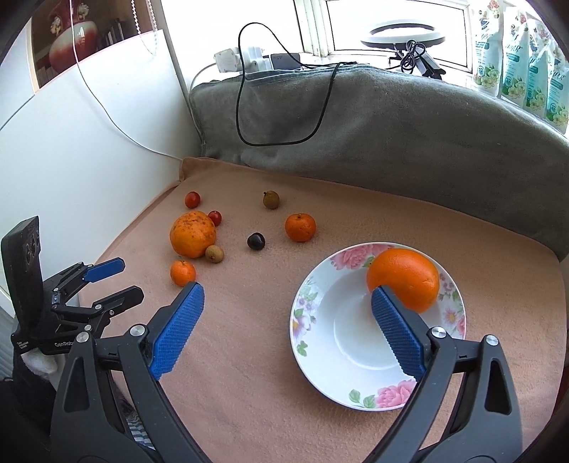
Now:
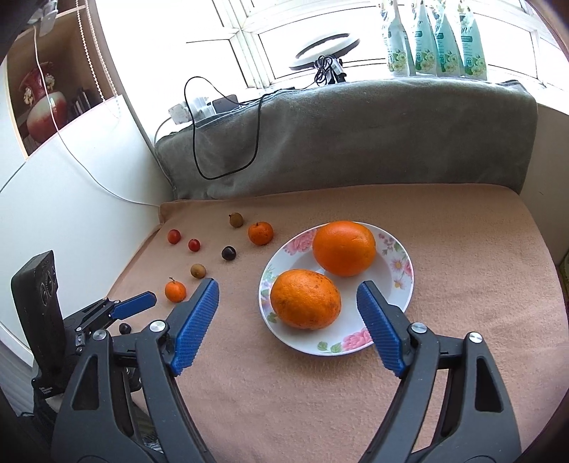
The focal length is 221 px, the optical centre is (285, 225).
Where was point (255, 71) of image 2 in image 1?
[315, 35]
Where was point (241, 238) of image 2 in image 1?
[274, 225]
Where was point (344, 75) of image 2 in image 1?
[441, 72]
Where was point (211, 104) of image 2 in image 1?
[268, 57]
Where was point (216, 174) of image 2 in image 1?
[258, 140]
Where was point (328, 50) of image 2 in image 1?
[412, 37]
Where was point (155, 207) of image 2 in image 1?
[177, 160]
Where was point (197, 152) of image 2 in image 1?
[240, 109]
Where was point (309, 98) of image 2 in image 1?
[401, 84]
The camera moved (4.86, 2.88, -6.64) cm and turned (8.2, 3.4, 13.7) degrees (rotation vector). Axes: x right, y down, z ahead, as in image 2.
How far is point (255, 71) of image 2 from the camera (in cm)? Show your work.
Same point in image 1: (315, 35)
Lens distortion: too large to triangulate
Estimated depth ~ 90.9 cm
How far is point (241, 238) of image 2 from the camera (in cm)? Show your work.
Same point in image 1: (274, 225)
Lens distortion: small
Without the rotation = (274, 225) rotated by (-8.2, -3.4, -13.7) degrees = (265, 261)
Shift in x = 265 - 241 = 24 px
Pixels from centre = 265 - 285 = -20 px
Depth = (focal length * move right - pixels from centre * move ahead) / shift = (221 * 4.86 - (-20) * (-6.64)) / 24 = (1074.06 - 132.8) / 24 = 941.26 / 24 = 39.2 cm
